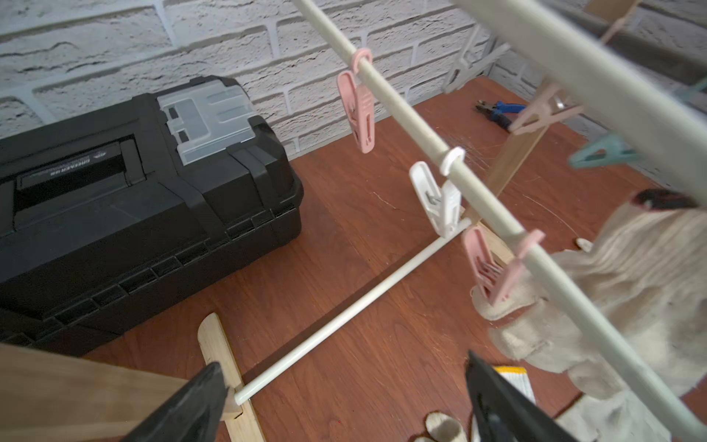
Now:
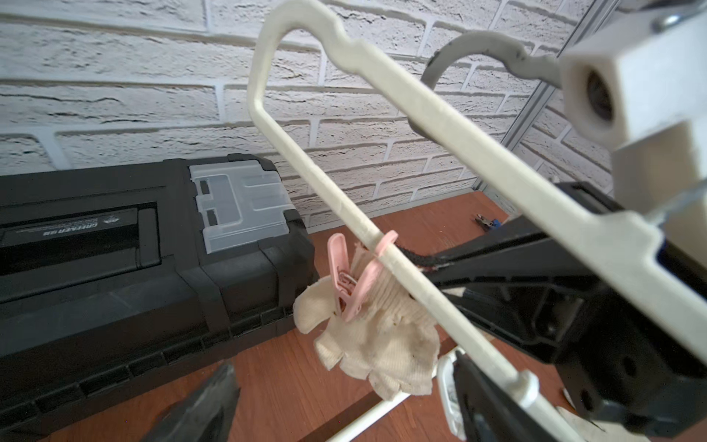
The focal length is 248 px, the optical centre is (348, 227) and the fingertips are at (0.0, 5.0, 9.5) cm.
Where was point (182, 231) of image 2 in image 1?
[159, 151]
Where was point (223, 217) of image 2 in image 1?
[193, 134]
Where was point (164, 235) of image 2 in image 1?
[144, 157]
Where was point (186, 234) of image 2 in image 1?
[163, 152]
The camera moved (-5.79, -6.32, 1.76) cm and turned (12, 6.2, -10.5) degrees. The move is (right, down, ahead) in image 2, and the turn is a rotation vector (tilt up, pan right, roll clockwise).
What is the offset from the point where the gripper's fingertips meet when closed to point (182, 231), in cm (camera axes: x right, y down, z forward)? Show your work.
Same point in image 1: (159, 151)
Lens distortion: small, but non-square pixels can throw off triangulation
Depth ~ 24.1 cm
Right of the camera = (x - centre x) * depth / focal length = (182 - 348) * 24.1 / 248 = -16.1 cm
Down from the camera = (y - centre y) * depth / focal length = (231 - 227) * 24.1 / 248 = 0.4 cm
From the fingertips = (right, down, depth) - fingertips = (-16.1, 0.4, 24.1) - (0.0, 5.0, 9.5) = (-16.1, -4.6, 14.6) cm
Between the fingers? no
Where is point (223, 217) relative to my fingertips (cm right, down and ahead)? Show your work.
Same point in image 1: (193, 134)
Lens distortion: small, but non-square pixels can throw off triangulation
Depth ~ 26.1 cm
Right of the camera = (x - centre x) * depth / focal length = (223 - 348) * 26.1 / 248 = -13.2 cm
Down from the camera = (y - centre y) * depth / focal length = (217 - 227) * 26.1 / 248 = -1.1 cm
From the fingertips = (right, down, depth) - fingertips = (-13.2, -1.1, 26.1) - (0.0, 5.0, 9.5) = (-13.2, -6.1, 16.6) cm
Between the fingers? no
